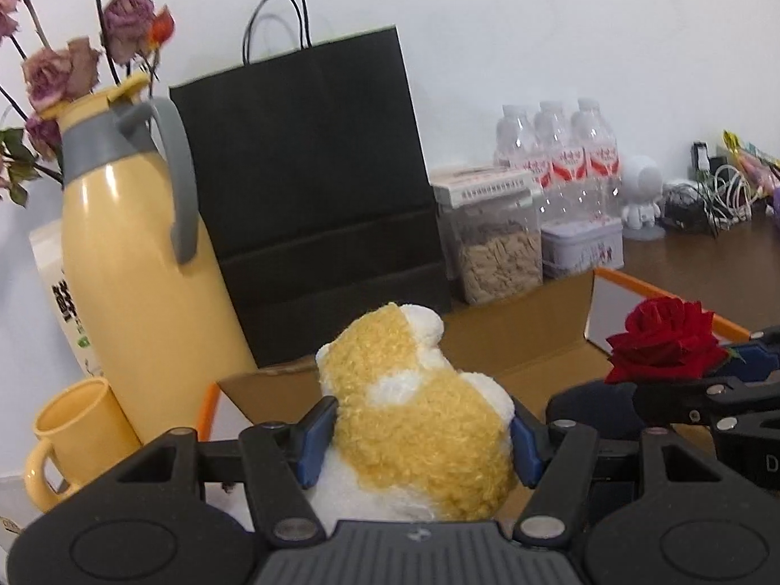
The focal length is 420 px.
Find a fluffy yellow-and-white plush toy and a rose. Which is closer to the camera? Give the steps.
Fluffy yellow-and-white plush toy: at (421, 443), depth ≈ 11.0 cm
Rose: at (669, 341), depth ≈ 15.3 cm
Comparison: 11.0 < 15.3
Answer: fluffy yellow-and-white plush toy
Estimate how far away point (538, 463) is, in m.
0.10
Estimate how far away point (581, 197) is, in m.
0.55
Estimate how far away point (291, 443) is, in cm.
10.3
